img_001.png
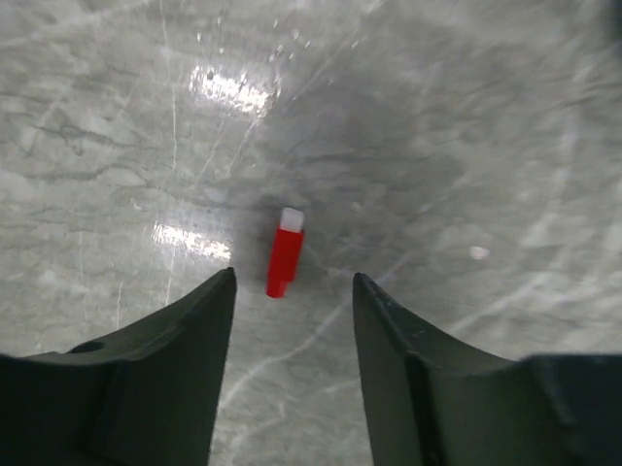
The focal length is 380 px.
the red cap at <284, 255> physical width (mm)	12
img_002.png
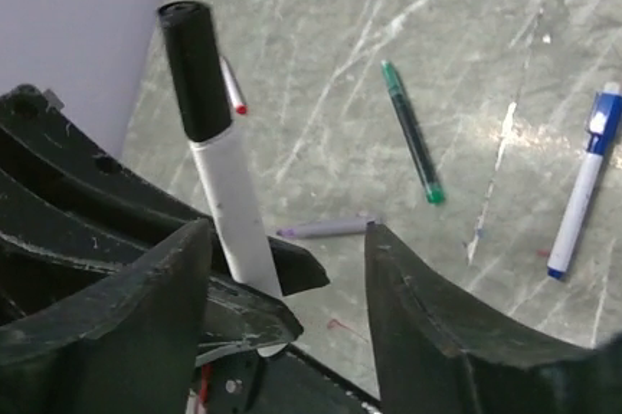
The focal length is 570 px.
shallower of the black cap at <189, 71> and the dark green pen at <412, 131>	black cap
